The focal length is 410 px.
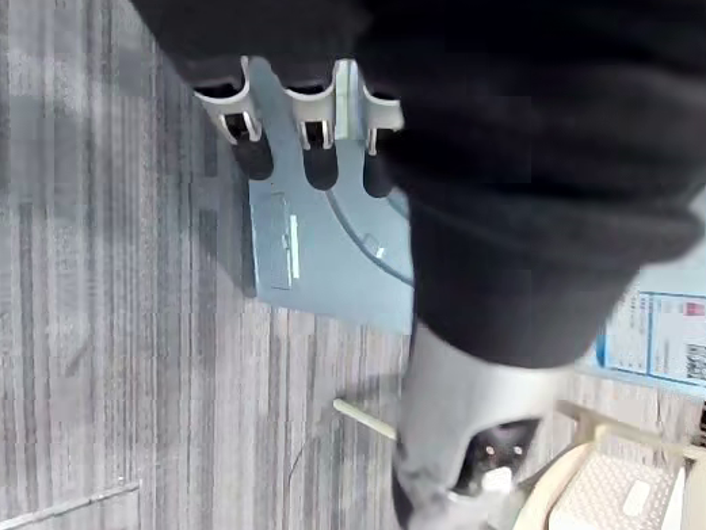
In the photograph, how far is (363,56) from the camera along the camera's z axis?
0.061 meters

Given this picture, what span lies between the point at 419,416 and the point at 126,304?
23.97 inches

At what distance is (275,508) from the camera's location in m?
0.777

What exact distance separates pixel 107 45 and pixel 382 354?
73.5cm

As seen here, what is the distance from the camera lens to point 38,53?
0.512 m

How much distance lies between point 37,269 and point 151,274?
0.130 metres

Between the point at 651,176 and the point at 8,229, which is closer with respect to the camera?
the point at 651,176

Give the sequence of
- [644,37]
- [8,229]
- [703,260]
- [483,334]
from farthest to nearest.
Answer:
[8,229] > [703,260] > [483,334] > [644,37]

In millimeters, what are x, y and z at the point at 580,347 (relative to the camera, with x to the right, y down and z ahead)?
(39, 14, 68)

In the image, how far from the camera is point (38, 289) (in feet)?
1.738

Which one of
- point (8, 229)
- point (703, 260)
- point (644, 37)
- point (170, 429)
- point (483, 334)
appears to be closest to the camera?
point (644, 37)

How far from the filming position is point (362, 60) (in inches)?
2.45

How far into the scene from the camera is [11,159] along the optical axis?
0.504 meters

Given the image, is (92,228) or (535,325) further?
(92,228)

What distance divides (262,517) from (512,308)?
84.9cm

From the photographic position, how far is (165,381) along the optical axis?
2.076 feet

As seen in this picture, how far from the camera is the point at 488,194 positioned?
0.057 metres

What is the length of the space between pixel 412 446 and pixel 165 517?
72.9 cm

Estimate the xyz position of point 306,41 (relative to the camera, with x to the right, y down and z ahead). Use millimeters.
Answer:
(-8, -38, 69)

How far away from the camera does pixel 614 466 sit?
650 millimetres

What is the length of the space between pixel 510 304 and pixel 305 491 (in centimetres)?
87.9

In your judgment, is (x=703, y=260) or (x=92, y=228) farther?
(x=92, y=228)

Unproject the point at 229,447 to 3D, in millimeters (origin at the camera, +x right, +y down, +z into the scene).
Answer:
(-208, 310, 708)
